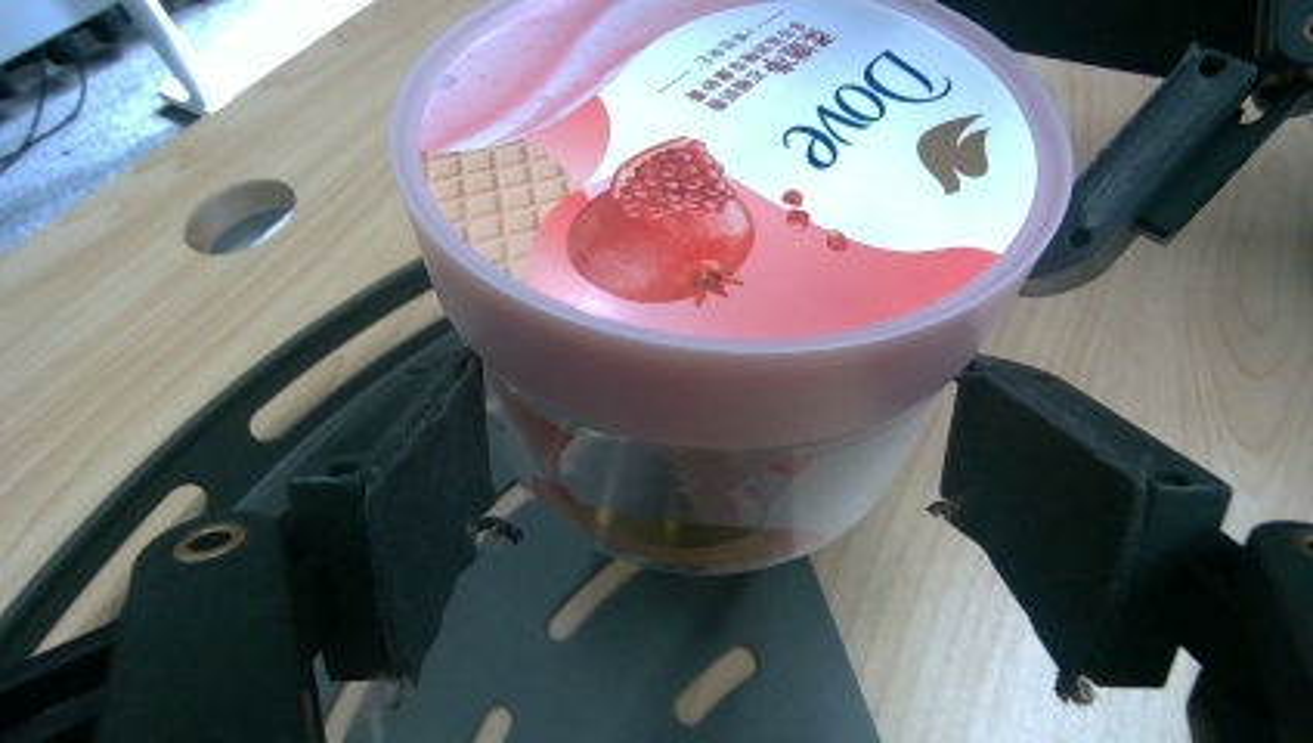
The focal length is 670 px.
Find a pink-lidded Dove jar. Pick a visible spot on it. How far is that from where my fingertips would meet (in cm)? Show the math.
Where the fingertips would meet: at (714, 416), depth ≈ 11.4 cm
Pink-lidded Dove jar: at (735, 190), depth ≈ 7.9 cm
Forward = object depth − fingertip depth = 7.9 − 11.4 = -3.5 cm
Right of the fingertips ≈ 0.0 cm
Down from the fingertips ≈ -2.9 cm
Total distance = √(forward² + right² + down²) = √((-3.5)² + 0.0² + (-2.9)²) = 4.5 cm
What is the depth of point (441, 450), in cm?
7.9
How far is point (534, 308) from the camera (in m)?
0.07
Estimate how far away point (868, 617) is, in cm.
18.1
